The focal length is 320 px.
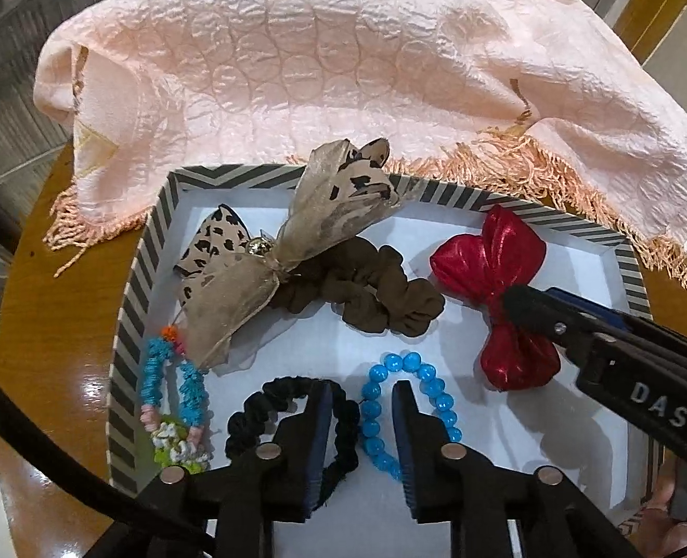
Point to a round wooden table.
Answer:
(46, 355)

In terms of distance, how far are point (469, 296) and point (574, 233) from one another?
116 millimetres

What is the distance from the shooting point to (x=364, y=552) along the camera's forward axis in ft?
0.378

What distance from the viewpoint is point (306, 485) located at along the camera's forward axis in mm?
68

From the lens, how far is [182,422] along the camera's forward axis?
0.124 metres

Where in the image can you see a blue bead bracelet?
(428, 376)

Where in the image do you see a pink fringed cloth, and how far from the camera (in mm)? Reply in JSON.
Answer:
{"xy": [363, 74], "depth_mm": 202}

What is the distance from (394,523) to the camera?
123mm

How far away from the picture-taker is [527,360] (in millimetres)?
145

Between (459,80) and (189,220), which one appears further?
(459,80)

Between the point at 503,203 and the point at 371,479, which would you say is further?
the point at 503,203

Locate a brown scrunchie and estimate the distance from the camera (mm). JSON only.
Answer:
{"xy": [379, 293], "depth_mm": 137}

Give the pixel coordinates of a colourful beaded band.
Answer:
(176,391)

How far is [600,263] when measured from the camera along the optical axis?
8.19 inches

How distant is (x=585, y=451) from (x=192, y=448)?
0.235 metres

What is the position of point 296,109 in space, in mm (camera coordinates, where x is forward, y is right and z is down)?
(222, -38, -132)

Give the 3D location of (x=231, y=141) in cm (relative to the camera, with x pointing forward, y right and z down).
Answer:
(21.0, -8.3, -10.2)

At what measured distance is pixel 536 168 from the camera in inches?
9.05

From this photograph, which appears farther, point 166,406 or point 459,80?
point 459,80

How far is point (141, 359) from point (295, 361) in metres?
0.078

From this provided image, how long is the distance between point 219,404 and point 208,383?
1.2 centimetres

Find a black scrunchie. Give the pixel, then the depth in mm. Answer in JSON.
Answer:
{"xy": [259, 412], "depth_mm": 130}

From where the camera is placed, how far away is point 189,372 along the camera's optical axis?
13.8cm
